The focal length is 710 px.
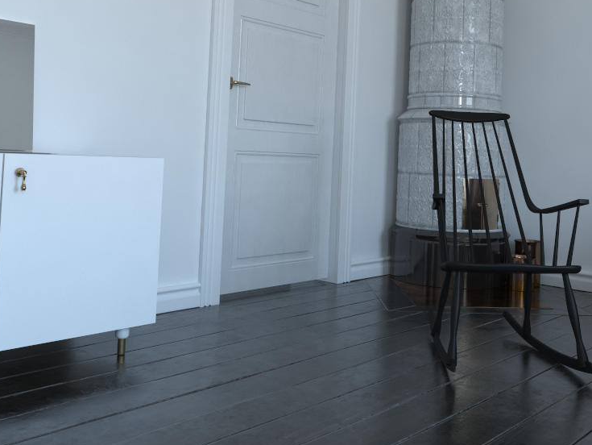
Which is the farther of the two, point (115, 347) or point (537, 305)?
point (537, 305)

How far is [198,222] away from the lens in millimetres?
3560

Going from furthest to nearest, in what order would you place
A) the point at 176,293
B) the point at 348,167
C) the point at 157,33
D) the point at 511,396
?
the point at 348,167 > the point at 176,293 > the point at 157,33 > the point at 511,396

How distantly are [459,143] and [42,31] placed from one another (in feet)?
8.09

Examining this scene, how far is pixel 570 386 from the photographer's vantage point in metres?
2.52

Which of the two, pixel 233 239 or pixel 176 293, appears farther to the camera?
pixel 233 239

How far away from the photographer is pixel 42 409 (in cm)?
219

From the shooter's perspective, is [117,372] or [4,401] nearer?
[4,401]

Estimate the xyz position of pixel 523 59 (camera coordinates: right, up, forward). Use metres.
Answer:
(1.51, 1.08, 4.56)

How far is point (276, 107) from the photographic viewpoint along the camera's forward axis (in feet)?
12.9

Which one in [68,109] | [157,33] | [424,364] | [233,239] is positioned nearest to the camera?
[424,364]

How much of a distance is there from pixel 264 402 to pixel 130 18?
1817 mm

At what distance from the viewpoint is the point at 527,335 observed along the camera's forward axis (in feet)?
10.0

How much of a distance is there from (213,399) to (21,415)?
54cm

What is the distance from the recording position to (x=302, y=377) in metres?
2.54

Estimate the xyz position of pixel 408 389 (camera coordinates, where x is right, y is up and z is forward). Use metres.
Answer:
(0.38, -0.55, 2.44)

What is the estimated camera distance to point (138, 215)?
8.63 ft

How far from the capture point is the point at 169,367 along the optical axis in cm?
262

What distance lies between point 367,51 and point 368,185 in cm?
86

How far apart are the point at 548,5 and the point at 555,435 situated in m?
3.21

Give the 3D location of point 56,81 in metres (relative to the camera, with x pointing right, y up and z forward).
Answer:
(-0.99, 0.58, 2.93)

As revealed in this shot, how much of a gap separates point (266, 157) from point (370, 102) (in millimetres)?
926

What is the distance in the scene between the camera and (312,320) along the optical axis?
133 inches
